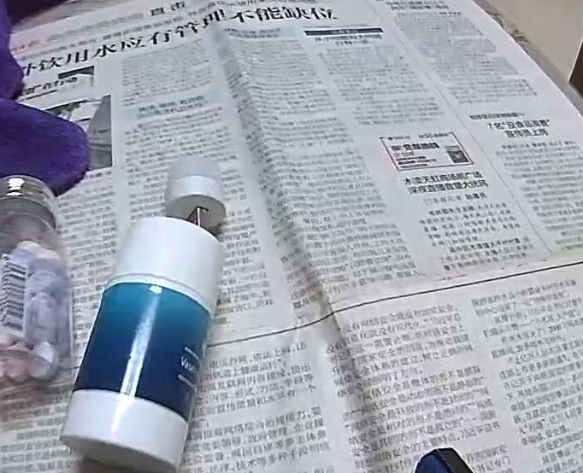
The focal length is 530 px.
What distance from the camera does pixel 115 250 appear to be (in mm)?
201

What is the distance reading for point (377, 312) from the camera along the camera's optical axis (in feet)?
0.59

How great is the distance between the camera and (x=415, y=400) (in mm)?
160

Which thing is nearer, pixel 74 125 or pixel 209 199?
pixel 209 199

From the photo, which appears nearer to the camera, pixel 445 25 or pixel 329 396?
pixel 329 396

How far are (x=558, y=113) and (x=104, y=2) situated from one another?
0.31 m

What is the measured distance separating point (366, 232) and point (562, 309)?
0.08 metres

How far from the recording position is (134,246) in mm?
159

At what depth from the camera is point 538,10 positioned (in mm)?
1289

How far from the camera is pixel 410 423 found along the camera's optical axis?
15.6 centimetres

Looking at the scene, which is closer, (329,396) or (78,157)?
(329,396)

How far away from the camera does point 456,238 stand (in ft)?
0.66

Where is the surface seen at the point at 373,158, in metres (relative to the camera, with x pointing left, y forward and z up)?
(-0.037, 0.230, 0.035)

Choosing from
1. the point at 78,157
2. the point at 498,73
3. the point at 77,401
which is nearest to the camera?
the point at 77,401

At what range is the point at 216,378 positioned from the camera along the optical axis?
0.551 feet

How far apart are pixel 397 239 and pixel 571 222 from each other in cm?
8.7

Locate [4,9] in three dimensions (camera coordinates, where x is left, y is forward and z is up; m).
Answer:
(0.185, 0.297, 0.163)

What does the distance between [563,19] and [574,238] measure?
1416mm

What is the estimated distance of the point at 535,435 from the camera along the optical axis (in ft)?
0.50

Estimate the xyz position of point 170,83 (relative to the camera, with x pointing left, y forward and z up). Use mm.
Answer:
(62, 270, 83)

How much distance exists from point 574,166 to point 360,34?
144 mm

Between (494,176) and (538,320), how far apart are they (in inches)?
2.90

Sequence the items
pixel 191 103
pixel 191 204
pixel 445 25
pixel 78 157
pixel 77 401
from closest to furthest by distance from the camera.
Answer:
1. pixel 77 401
2. pixel 191 204
3. pixel 78 157
4. pixel 191 103
5. pixel 445 25
